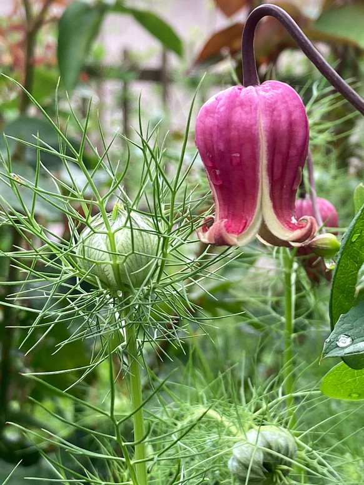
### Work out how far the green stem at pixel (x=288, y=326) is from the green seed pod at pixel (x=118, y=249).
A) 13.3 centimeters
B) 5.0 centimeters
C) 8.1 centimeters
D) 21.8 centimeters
C

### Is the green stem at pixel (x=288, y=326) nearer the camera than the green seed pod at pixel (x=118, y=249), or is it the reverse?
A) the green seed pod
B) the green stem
A

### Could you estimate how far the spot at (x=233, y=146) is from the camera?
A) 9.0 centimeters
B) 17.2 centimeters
B

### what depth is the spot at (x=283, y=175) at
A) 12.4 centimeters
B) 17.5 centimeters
B

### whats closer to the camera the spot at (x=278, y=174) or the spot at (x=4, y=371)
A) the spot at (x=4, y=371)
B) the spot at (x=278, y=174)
B

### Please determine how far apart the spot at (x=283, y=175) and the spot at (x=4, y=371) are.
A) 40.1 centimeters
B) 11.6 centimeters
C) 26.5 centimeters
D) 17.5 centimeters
D

